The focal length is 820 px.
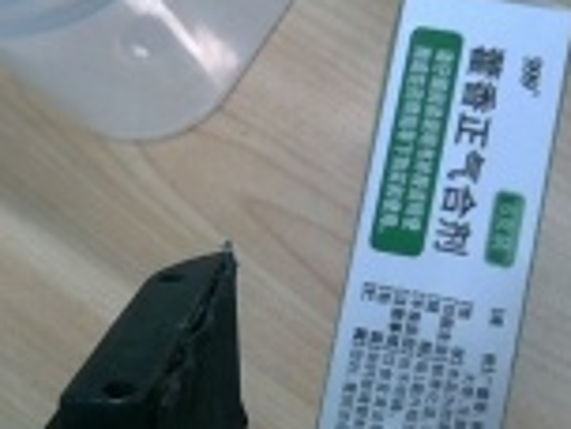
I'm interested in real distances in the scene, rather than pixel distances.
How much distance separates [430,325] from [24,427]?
0.451 feet

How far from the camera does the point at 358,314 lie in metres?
0.124

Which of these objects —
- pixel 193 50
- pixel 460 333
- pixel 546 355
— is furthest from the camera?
pixel 193 50

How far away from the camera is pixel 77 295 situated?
0.223 meters

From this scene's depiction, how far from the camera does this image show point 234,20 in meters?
0.231

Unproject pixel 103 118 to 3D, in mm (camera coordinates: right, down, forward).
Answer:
(-48, -26, 230)

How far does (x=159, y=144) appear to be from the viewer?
22.8 centimetres

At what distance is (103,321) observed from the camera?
0.726 feet

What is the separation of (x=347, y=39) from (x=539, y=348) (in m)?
0.099

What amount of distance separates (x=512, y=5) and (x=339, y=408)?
0.224 ft

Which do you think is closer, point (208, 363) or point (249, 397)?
point (208, 363)

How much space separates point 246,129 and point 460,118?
10.8 cm

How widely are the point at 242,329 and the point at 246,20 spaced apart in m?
0.085

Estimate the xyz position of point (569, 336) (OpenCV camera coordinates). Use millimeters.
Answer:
(76, 32, 209)

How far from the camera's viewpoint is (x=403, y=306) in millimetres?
123

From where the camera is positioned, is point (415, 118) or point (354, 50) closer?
point (415, 118)

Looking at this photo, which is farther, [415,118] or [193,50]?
[193,50]

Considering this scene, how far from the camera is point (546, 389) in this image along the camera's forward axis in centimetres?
20.8

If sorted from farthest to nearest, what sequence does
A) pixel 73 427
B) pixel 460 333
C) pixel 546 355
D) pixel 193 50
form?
pixel 193 50 > pixel 546 355 > pixel 460 333 > pixel 73 427

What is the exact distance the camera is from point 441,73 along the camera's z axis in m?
0.127

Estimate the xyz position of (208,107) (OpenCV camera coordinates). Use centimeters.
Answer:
(-2.0, -2.9, 22.8)

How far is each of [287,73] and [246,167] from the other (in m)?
0.028

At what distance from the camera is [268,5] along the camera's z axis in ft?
0.758
